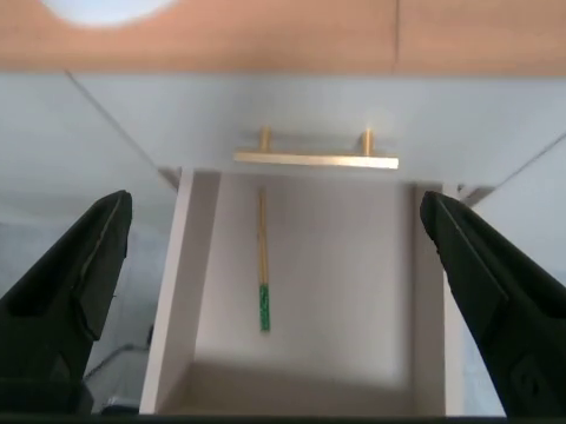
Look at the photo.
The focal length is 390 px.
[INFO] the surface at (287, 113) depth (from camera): 32.2 centimeters
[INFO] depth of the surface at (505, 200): 49.2 centimeters
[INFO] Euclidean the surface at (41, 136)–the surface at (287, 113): 26.6 centimeters
